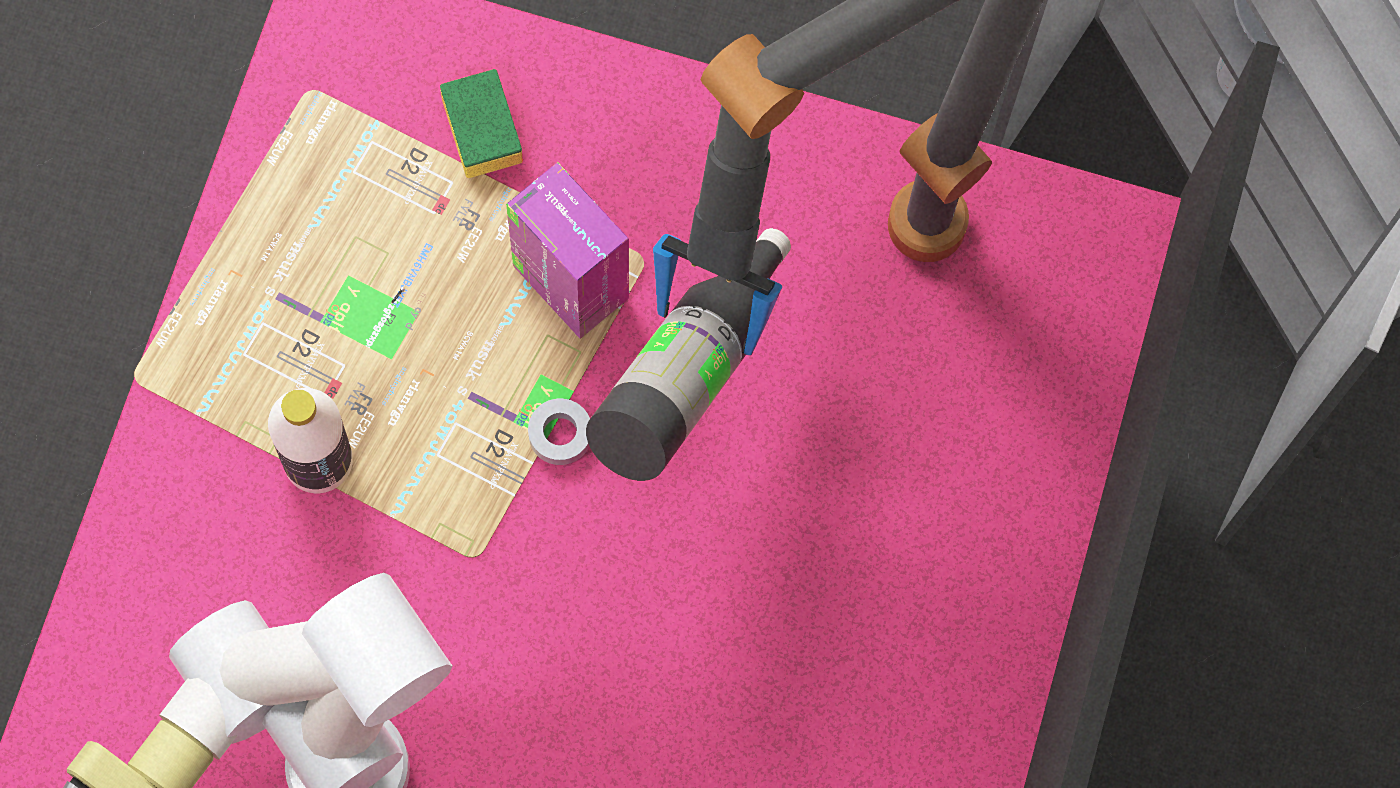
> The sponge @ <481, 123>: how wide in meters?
Around 0.06 m.
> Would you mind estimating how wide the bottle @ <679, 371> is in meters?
Around 0.07 m.
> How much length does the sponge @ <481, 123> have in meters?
Around 0.10 m.
